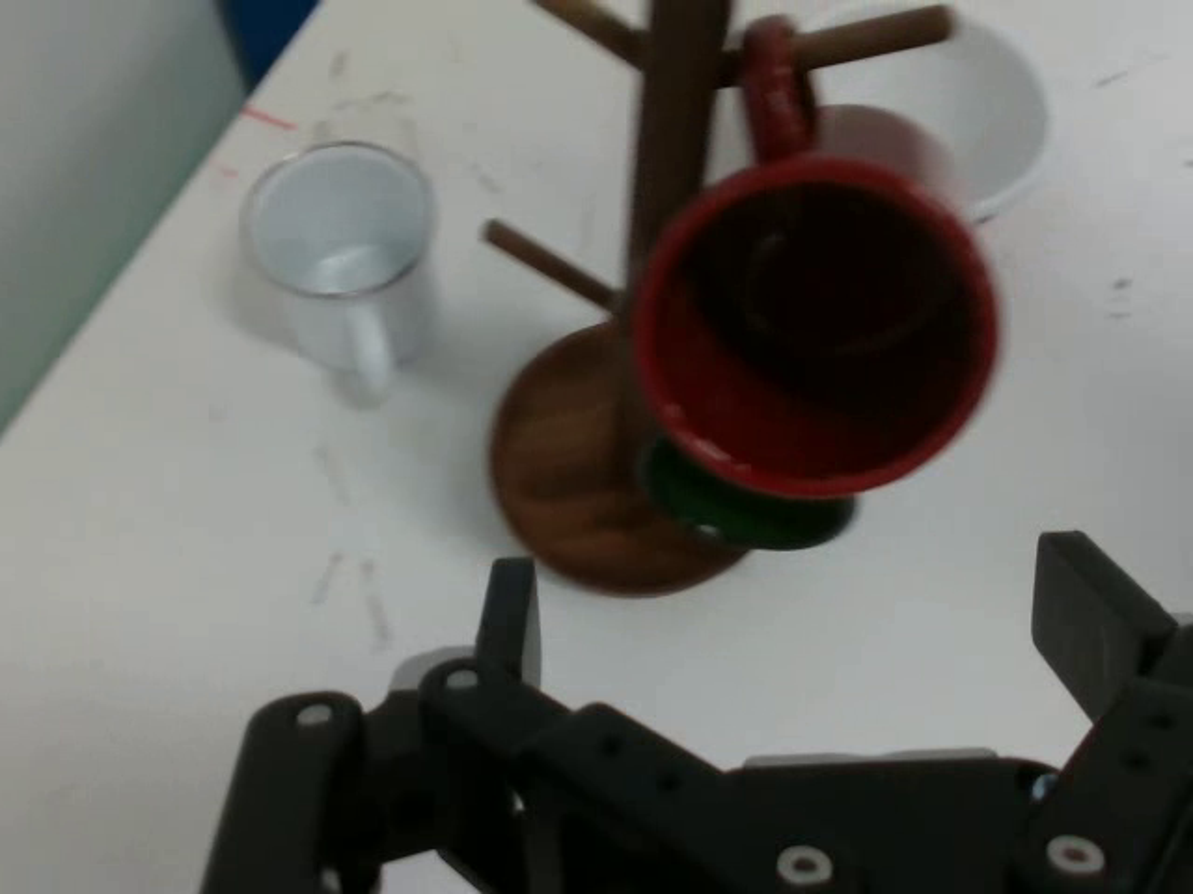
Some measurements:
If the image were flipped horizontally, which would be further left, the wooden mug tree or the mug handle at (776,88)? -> the mug handle
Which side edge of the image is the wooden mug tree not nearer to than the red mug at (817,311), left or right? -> right
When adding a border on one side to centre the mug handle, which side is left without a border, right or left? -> left
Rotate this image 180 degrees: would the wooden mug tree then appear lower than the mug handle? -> no
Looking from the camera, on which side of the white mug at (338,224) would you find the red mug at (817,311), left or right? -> right
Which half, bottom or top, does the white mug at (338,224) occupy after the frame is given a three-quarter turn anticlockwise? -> top
